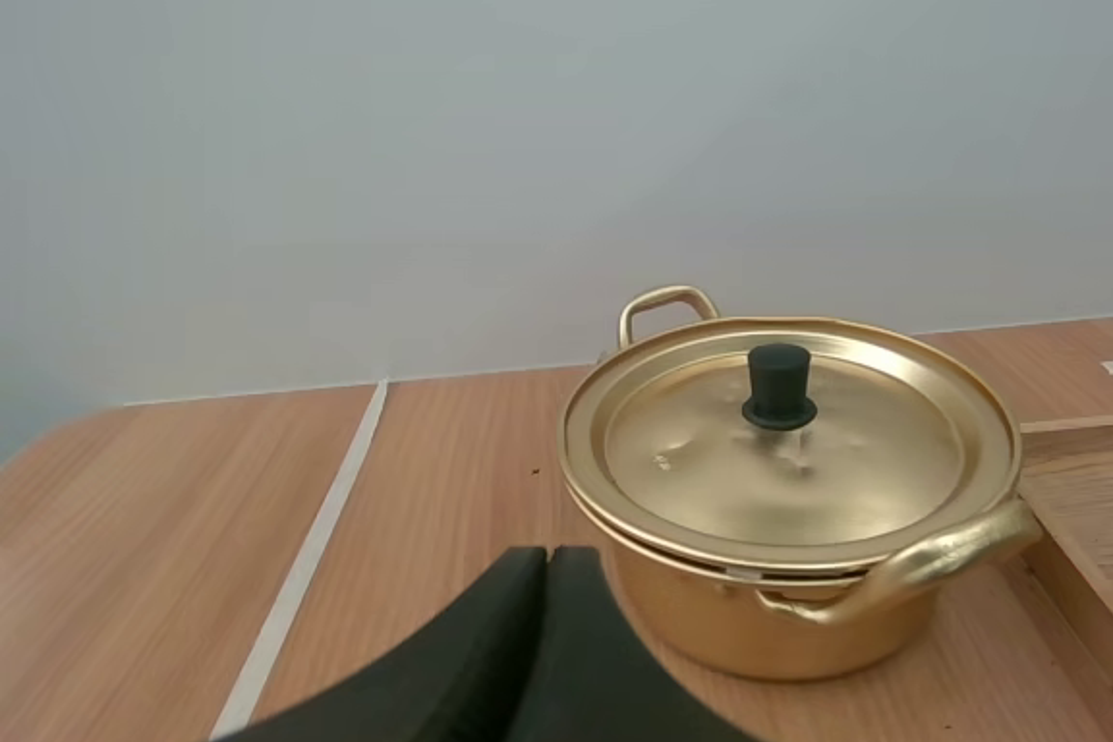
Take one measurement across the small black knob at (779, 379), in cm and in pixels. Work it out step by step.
Real size: about 3.4 cm
Opposite edges: (779, 342), (779, 431)
Size in pixels = 431 - 342 = 89 px
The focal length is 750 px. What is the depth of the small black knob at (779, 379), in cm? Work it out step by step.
Depth = focal length * real size / size in pixels = 750 * 3.4 / 89 = 28.7 cm
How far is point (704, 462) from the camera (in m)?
0.27
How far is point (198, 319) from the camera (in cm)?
47.2
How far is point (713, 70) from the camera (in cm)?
41.1
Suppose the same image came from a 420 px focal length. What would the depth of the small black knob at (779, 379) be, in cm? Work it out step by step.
Depth = focal length * real size / size in pixels = 420 * 3.4 / 89 = 16.0 cm
